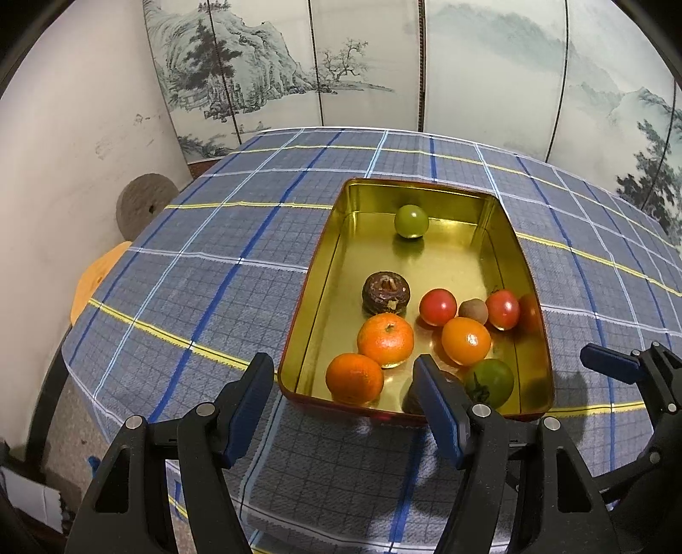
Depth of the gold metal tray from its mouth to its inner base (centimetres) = 5
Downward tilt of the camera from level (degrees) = 49
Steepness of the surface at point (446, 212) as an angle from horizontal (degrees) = 90
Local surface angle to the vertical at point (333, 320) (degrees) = 88
